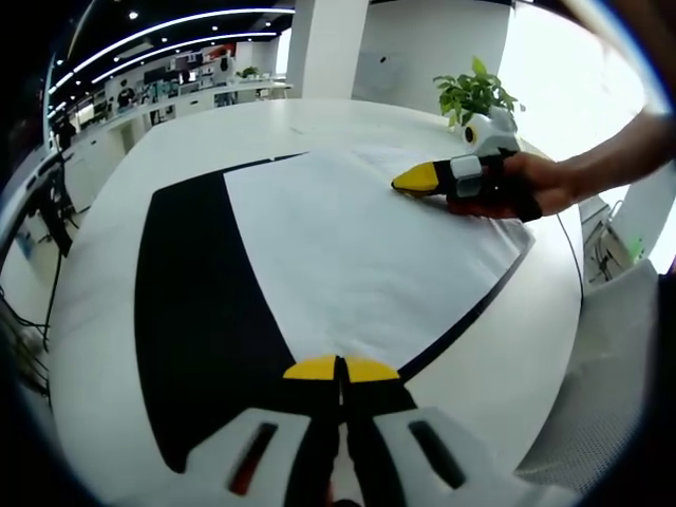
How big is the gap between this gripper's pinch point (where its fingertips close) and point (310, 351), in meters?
0.023

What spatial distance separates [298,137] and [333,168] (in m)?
0.165

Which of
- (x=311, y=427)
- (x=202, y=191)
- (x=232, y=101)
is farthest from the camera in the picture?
(x=232, y=101)

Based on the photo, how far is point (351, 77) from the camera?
7.421ft

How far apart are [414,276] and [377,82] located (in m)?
3.488

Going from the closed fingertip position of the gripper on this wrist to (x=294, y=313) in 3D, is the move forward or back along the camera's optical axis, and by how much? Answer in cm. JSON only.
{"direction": "forward", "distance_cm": 2.3}

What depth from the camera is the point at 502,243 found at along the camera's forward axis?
0.705 feet

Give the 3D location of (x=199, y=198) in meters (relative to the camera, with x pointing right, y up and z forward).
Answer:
(-0.166, 0.065, 0.217)

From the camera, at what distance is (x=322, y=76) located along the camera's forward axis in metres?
2.091

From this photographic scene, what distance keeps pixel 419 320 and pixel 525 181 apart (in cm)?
20.1

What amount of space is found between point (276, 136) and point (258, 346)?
0.395 metres

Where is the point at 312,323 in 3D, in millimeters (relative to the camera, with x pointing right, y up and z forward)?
(-18, -44, 135)

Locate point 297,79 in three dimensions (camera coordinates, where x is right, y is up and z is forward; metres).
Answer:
(-0.541, 2.166, 2.112)

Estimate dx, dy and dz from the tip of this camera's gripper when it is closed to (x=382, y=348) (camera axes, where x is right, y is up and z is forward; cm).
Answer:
(2.3, 0.0, 1.3)

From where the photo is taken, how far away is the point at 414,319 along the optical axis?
0.472 feet

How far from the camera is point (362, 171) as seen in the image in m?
0.283

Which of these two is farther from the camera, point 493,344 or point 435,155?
point 435,155

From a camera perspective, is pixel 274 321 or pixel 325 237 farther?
pixel 325 237

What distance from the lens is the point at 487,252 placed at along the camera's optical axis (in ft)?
0.652

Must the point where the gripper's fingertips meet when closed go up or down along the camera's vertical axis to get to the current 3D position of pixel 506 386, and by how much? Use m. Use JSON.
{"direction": "down", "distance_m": 0.042}

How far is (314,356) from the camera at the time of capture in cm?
12.0

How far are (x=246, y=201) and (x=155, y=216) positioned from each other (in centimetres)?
11.7

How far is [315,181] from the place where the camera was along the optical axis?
0.836 ft

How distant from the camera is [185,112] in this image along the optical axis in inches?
53.80

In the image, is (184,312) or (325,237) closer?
(184,312)

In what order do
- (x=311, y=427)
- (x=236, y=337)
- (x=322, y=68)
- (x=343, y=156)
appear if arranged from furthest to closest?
(x=322, y=68), (x=343, y=156), (x=236, y=337), (x=311, y=427)

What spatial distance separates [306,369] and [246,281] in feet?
0.285
